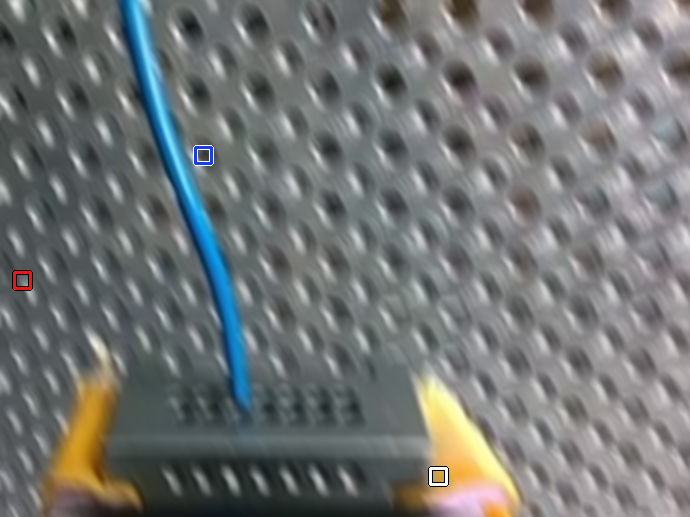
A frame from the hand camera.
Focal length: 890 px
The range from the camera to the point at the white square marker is 13 centimeters.
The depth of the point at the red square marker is 31 centimeters.
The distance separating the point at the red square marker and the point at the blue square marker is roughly 8 centimeters.
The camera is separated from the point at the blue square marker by 29 centimeters.
